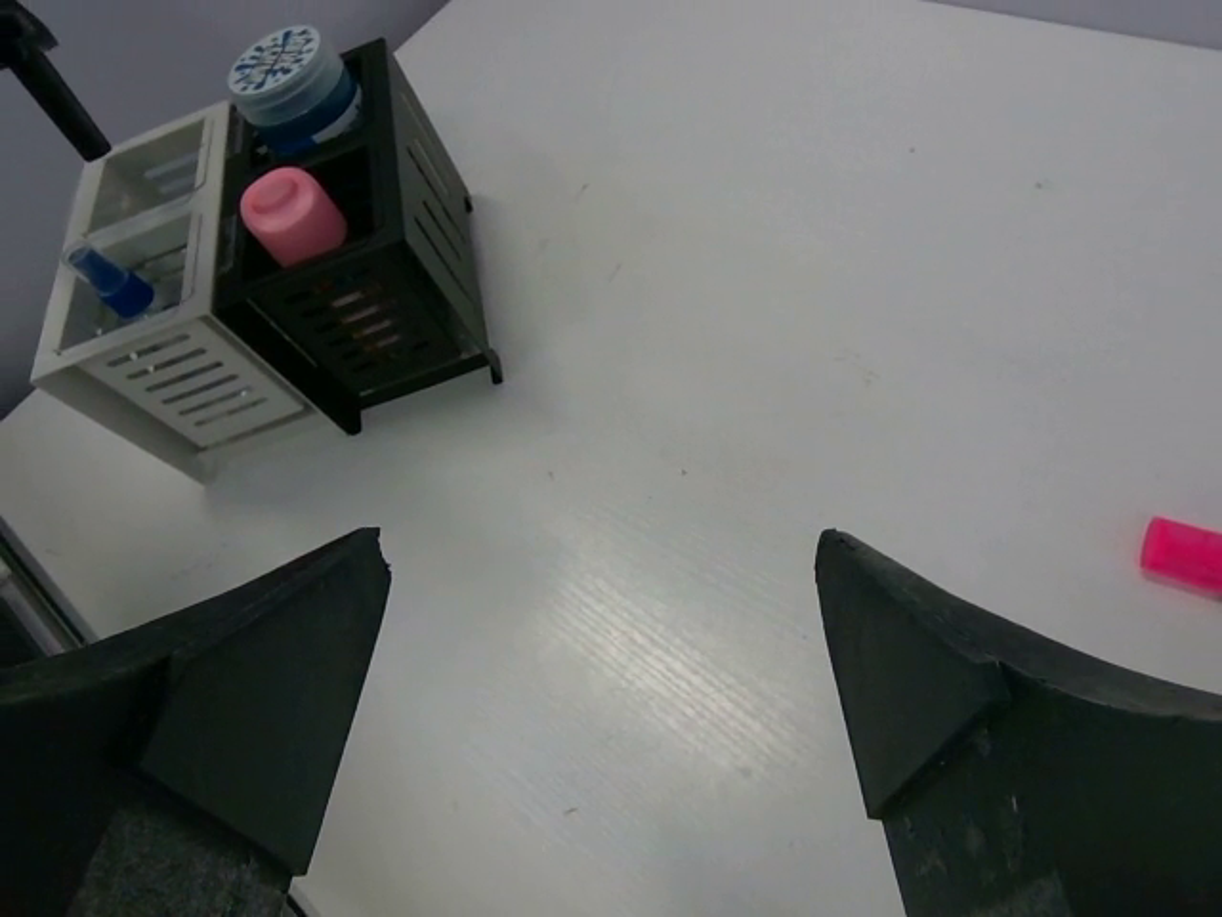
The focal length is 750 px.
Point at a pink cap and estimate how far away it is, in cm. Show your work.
Pixel: (291, 214)
Endpoints: (261, 242), (325, 191)
Size in pixels = √((325 − 261)² + (242 − 191)²) = 82 px
True size ≈ 4.1 cm
Depth = focal length × true size ÷ size in pixels = 750 × 4.1 ÷ 82 = 37.5 cm
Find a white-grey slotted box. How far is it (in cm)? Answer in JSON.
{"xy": [163, 377], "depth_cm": 41.4}
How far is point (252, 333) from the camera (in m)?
0.40
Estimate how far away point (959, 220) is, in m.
0.45
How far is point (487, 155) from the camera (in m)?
0.59
